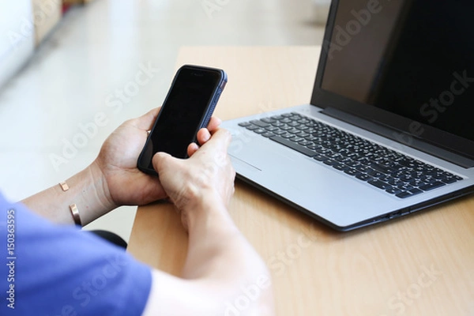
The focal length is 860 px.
What's the overall length of the smartphone at (183, 113)? Tell me briefly.
Estimated 14.3 cm.
